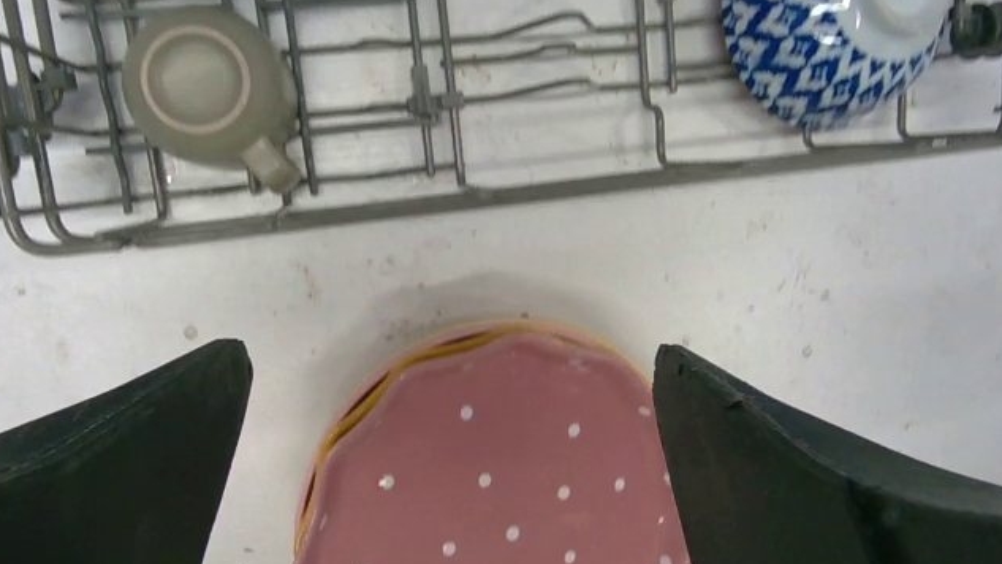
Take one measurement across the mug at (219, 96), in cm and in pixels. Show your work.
True size ~ 5.7 cm
Edge pixels: (197, 162), (246, 22)
Size in pixels = sqrt((246 - 197)**2 + (162 - 22)**2) = 148 px
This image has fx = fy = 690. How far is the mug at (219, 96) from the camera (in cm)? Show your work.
Distance = focal length * true size / size in pixels = 690 * 5.7 / 148 = 26.6 cm
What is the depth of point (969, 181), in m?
0.402
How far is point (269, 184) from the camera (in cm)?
28.0
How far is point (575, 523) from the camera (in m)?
0.333
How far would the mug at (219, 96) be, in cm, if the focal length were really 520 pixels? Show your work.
Distance = focal length * true size / size in pixels = 520 * 5.7 / 148 = 20.0 cm
